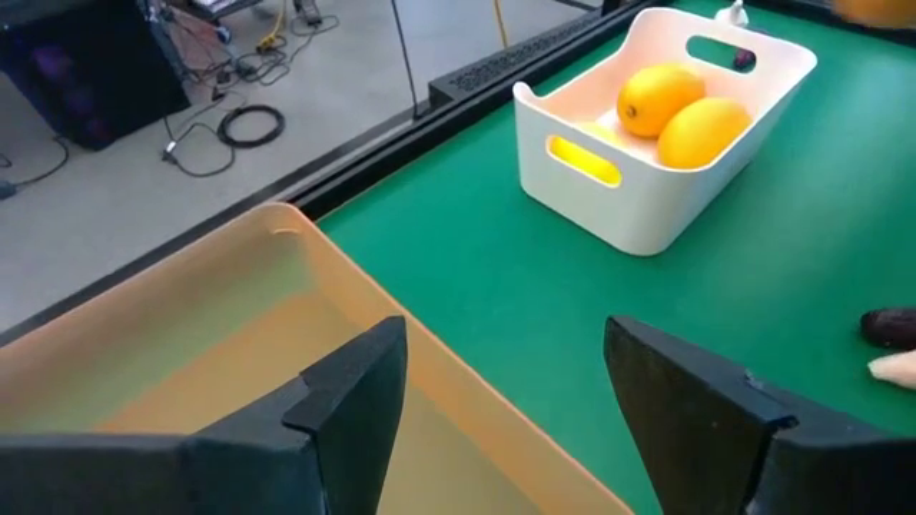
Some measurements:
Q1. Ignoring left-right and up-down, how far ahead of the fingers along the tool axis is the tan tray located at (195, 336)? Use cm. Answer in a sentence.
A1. The gripper's remaining advance to be level with the tan tray located at (195, 336) is 14.2 centimetres.

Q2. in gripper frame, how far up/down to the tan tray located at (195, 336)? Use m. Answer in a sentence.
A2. For the arm to point straight at the tan tray located at (195, 336), its up/down shift in the end effector's frame is 0.078 metres down.

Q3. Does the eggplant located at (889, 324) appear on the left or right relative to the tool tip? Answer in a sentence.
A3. Measured against the claw, the eggplant located at (889, 324) lies right.

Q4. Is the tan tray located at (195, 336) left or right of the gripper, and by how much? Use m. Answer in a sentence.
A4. Relative to the jaws, the side-to-side position of the tan tray located at (195, 336) is 0.167 metres to the left.

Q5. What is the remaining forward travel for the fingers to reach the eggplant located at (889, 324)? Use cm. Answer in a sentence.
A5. Ignoring sideways offset, the eggplant located at (889, 324) is ahead of the fingertips along the gripper's pointing direction by 13.5 centimetres.

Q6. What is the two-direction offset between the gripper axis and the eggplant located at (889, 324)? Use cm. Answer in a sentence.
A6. The in-plane displacement from the gripper axis to the eggplant located at (889, 324) amounts to 22.9 centimetres to the right and 6.5 centimetres down.

